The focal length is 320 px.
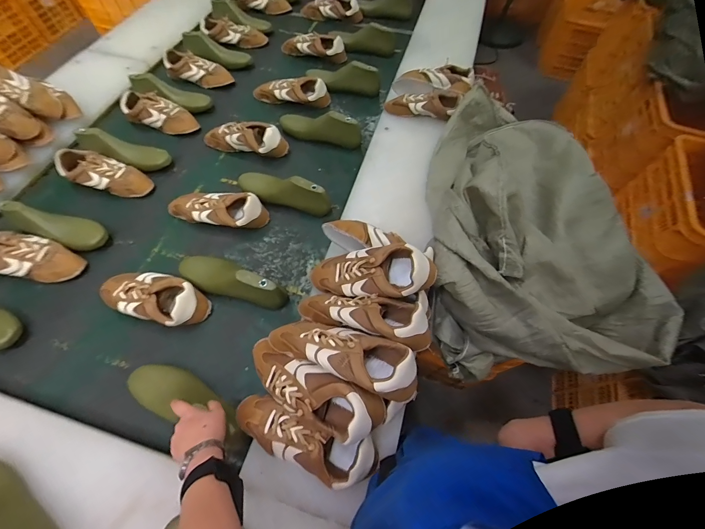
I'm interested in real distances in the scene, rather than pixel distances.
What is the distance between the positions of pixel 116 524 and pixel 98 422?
0.597 feet

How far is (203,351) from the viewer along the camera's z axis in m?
0.67

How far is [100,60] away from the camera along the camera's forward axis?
1.11 m

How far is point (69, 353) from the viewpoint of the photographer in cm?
66.0

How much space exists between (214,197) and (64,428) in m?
0.55

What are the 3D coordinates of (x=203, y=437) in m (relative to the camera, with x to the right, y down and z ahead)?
(-0.220, 0.257, 0.468)

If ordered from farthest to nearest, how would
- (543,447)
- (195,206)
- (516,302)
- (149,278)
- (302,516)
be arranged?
(195,206)
(149,278)
(516,302)
(302,516)
(543,447)

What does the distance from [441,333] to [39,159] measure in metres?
1.17

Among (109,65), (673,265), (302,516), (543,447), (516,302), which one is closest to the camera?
(543,447)

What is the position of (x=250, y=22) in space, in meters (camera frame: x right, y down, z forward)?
(-0.395, -0.935, 1.221)

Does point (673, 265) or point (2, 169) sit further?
point (673, 265)

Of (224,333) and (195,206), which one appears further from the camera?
(195,206)

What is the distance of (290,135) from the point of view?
38.23 inches

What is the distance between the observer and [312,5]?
1.32m

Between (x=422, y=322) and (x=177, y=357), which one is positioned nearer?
(x=422, y=322)

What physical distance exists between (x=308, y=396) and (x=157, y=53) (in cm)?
135.3

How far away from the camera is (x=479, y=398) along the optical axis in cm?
140.0

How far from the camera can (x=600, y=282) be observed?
0.75 metres

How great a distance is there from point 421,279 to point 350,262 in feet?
0.47

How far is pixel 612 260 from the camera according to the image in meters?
0.73

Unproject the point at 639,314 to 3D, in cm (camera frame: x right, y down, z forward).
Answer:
(68.0, 12.0, 74.9)

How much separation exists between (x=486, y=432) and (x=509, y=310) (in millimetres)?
1027

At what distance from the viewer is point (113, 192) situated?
0.85m
